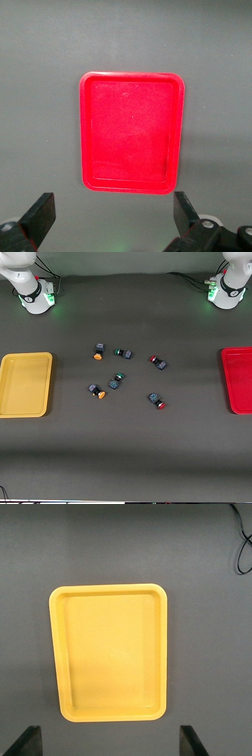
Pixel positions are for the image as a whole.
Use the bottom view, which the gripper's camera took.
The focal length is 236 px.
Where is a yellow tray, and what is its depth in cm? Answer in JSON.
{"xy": [108, 653], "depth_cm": 58.2}
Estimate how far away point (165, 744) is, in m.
0.64
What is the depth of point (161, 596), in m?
0.53
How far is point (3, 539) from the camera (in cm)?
52.8
